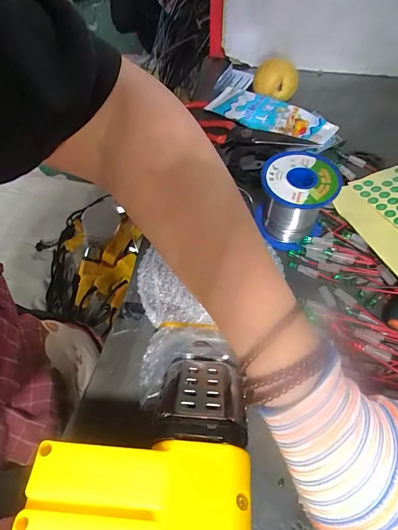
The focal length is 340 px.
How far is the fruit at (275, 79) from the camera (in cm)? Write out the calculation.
Endpoints: (253, 79), (298, 79)
Real size ≈ 5.7 cm
Apparent size = 298 − 253 = 45 px
Distance = focal length × real size / apparent size = 340 × 5.7 / 45 = 43.1 cm
